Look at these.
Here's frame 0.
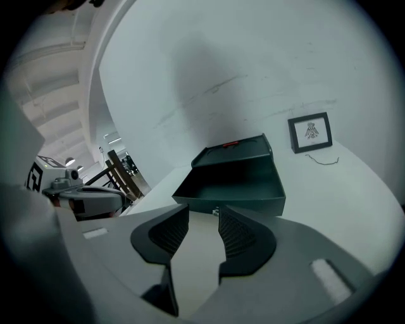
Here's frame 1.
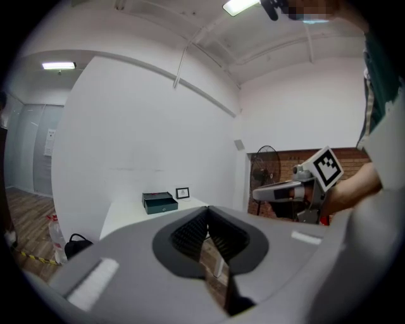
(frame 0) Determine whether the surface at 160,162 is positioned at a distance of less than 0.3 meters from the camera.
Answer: no
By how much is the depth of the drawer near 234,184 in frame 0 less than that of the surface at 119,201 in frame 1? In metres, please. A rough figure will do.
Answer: 0.34 meters
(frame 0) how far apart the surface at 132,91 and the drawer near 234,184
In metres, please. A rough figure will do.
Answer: 0.74 meters
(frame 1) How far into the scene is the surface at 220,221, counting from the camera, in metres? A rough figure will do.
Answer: 0.08 meters
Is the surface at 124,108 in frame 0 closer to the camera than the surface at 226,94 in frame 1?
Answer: yes
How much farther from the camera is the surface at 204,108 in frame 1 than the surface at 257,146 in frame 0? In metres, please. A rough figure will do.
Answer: 0.96 meters
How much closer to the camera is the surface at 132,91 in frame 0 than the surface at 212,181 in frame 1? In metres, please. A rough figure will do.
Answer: 0.85 meters
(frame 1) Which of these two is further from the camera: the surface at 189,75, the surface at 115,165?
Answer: the surface at 189,75
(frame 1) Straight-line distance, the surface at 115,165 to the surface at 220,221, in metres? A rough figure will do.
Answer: 0.88 meters
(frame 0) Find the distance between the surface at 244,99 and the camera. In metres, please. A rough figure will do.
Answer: 0.27 meters
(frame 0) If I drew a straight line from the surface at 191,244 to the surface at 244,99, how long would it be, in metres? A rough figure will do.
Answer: 0.41 meters
